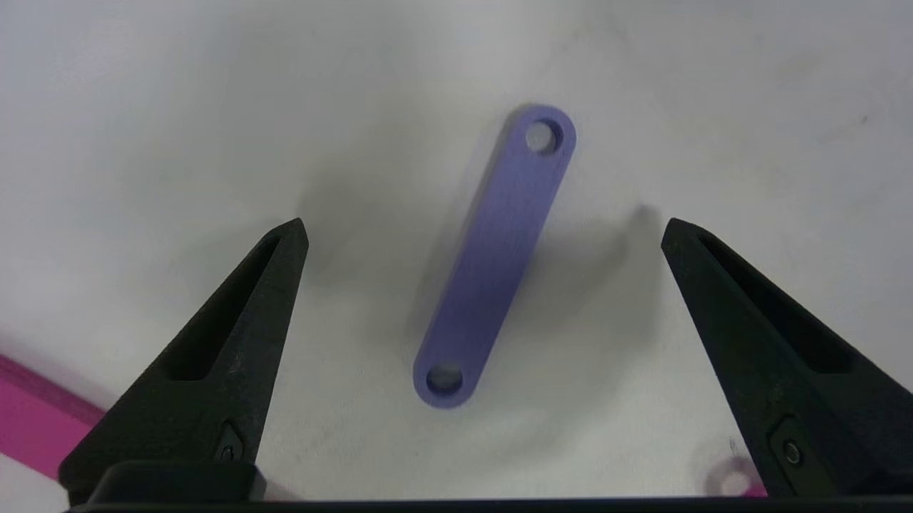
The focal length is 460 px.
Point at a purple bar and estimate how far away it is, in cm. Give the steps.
Position in the image: (528, 173)
Edges: (434, 405), (553, 108)
Apparent size = √((553 − 434)² + (405 − 108)²) = 320 px
Real size ≈ 8.8 cm
Distance = focal length × real size ÷ apparent size = 460 × 8.8 ÷ 320 = 12.7 cm
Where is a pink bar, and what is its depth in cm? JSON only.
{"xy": [48, 417], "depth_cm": 12.0}
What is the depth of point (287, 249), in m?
0.106
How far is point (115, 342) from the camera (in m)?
0.128
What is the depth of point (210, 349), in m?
0.082
